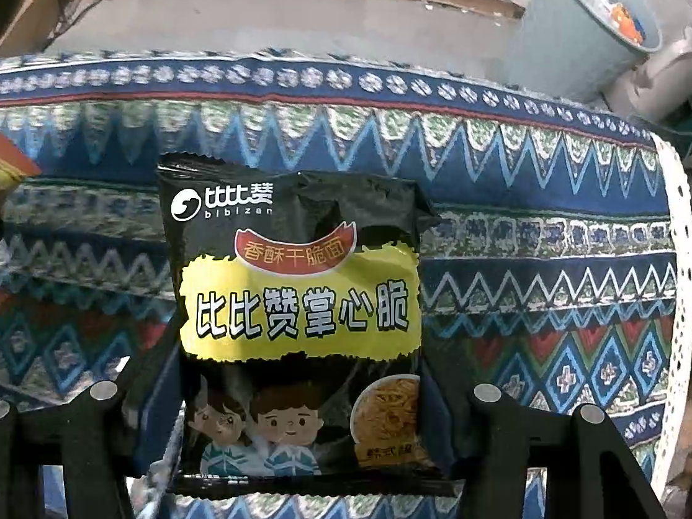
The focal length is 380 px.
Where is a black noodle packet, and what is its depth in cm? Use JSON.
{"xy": [296, 272], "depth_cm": 9.6}
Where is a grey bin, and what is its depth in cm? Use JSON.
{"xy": [565, 51], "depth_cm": 46.5}
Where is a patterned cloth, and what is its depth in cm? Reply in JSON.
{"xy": [558, 280], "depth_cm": 17.8}
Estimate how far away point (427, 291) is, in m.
0.187
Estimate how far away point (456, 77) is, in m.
0.195
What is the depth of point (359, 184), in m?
0.101
